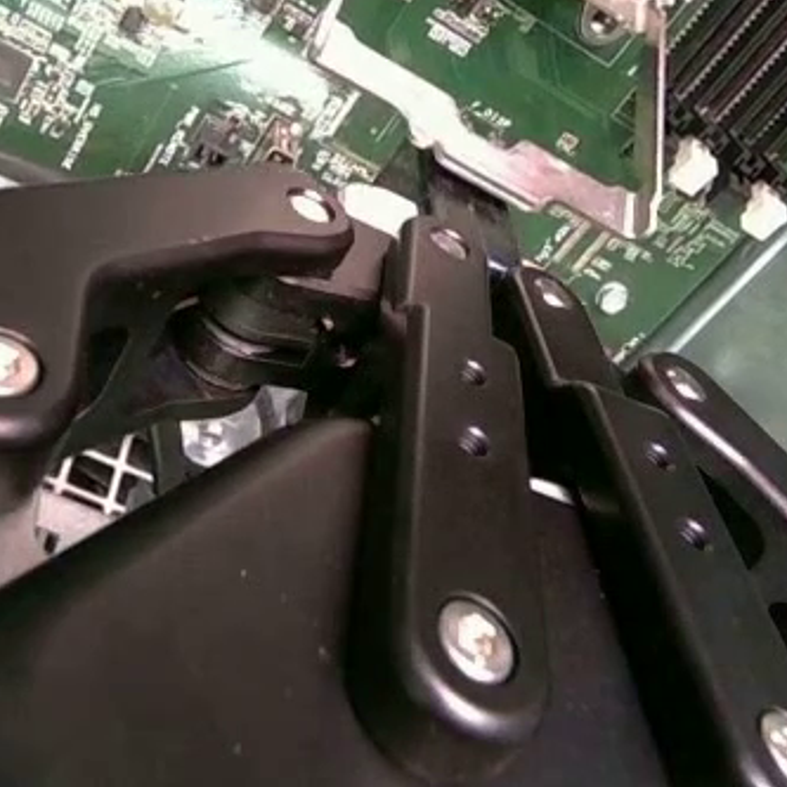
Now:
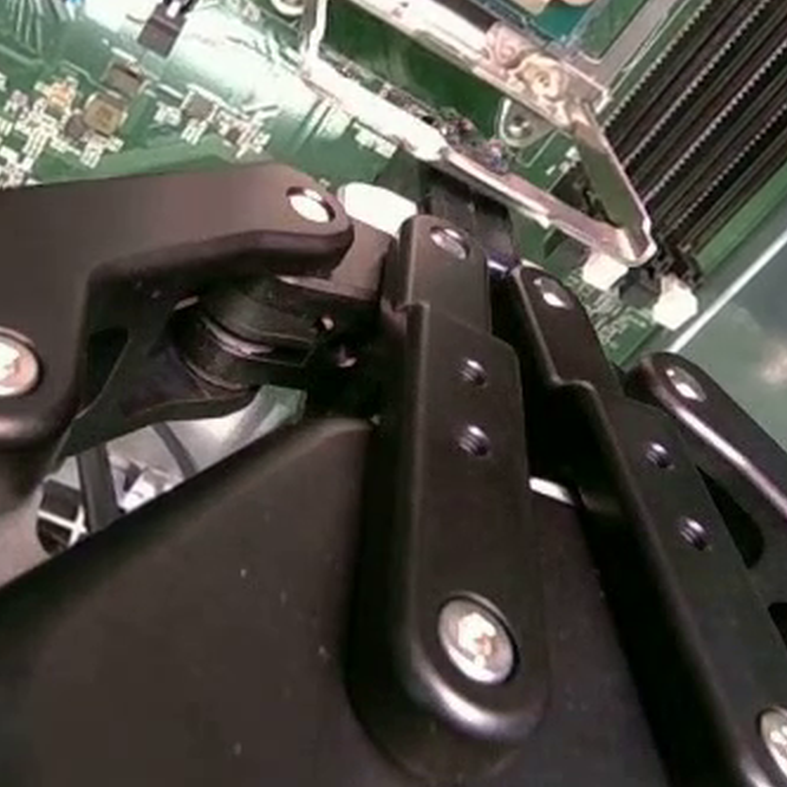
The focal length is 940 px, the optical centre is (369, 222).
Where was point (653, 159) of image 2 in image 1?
[743, 56]
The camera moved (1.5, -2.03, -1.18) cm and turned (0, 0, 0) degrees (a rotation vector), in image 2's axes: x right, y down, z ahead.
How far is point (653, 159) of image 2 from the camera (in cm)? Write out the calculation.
Same point in image 1: (743, 56)
Lens distortion: small
Corrected for the turn = (743, 56) rotated by (0, 0, 0) degrees = (743, 56)
Shift in y = 56 - 159 = -103 px
Pixels from centre = 56 - 222 = -166 px
Depth = (focal length × move down - pixels from centre × move ahead) / shift = (940 × (-2.03) - (-166) × (-1.18)) / (-103) = (-1908.2 - 195.88) / (-103) = -2104.08 / (-103) = 20.4 cm
